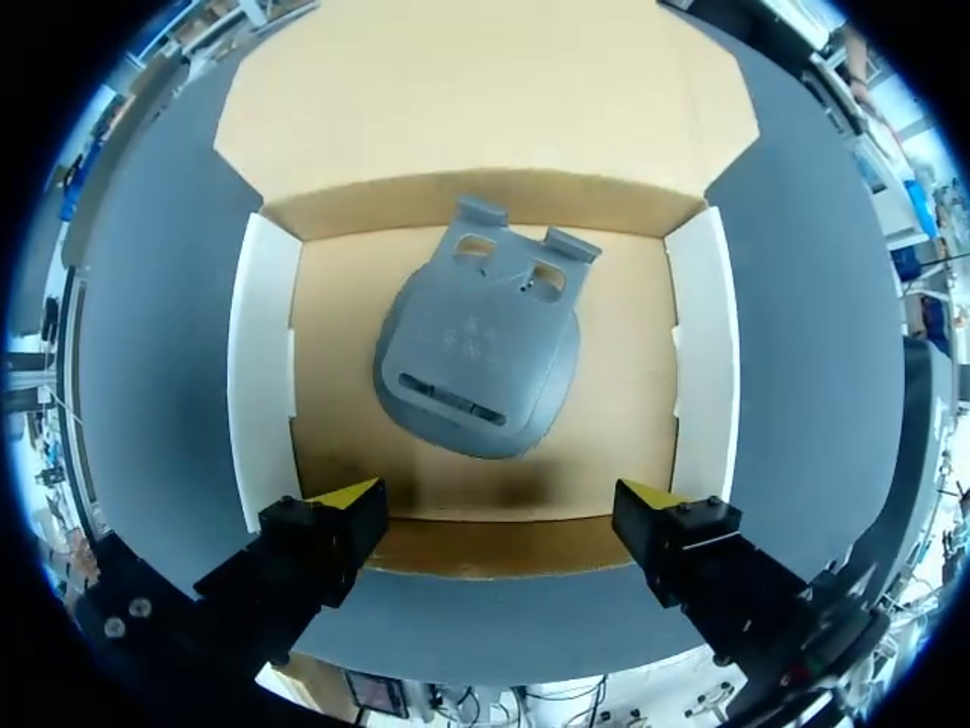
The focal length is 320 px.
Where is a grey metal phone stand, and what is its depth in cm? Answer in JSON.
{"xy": [479, 357], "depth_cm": 11.6}
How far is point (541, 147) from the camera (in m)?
0.103
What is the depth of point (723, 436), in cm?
10.9
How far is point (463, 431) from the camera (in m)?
0.130
